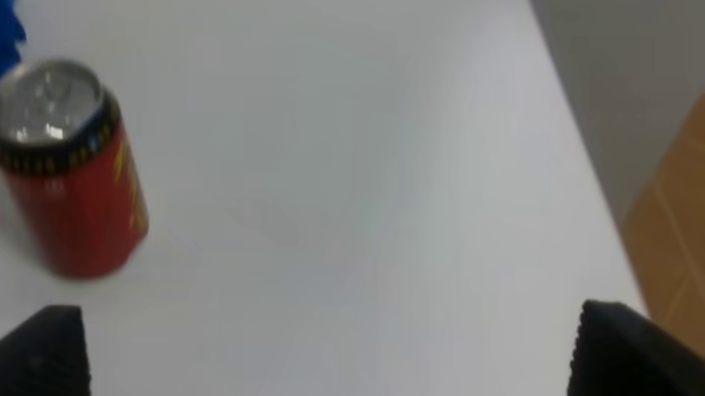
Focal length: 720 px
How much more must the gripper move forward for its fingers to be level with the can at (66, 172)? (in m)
0.217
